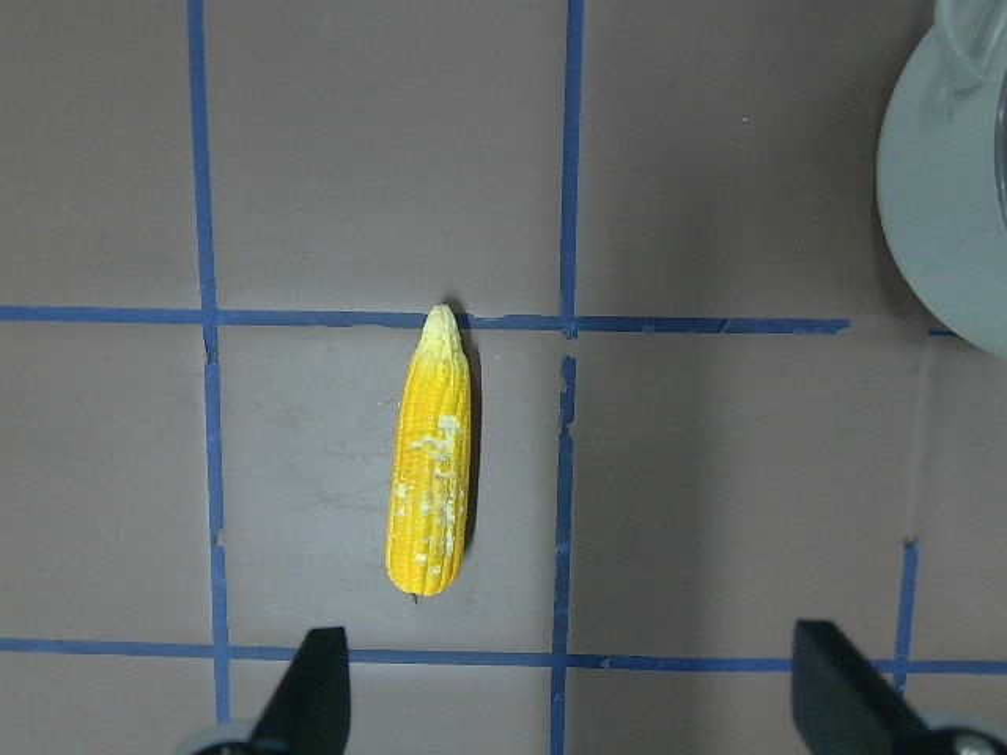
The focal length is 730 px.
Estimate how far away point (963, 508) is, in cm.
49.5
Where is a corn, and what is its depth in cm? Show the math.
Position in the image: (428, 504)
Edge pixels: (420, 594), (445, 305)
Size in pixels = √((445 − 420)² + (594 − 305)²) = 290 px
True size ≈ 18.3 cm
Depth = focal length × true size / size in pixels = 730 × 18.3 / 290 = 46.1 cm
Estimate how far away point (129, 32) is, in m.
0.460
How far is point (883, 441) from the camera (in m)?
0.489
